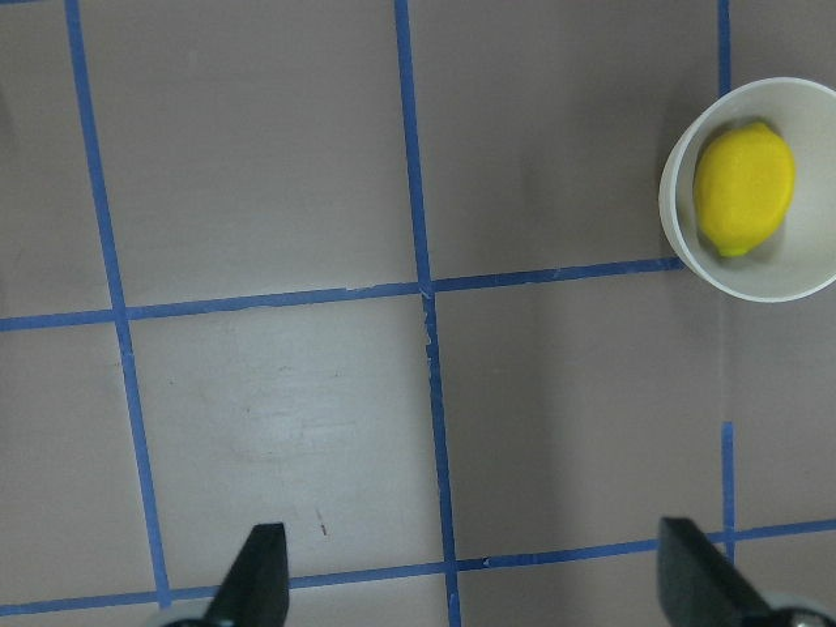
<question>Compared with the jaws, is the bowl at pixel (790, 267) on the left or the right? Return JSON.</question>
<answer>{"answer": "right"}</answer>
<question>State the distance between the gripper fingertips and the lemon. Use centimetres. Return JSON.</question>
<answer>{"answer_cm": 36.6}</answer>
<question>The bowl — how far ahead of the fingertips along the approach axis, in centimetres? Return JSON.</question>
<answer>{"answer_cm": 29.9}</answer>
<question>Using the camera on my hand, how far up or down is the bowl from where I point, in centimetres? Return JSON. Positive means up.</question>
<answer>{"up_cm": 6.1}</answer>
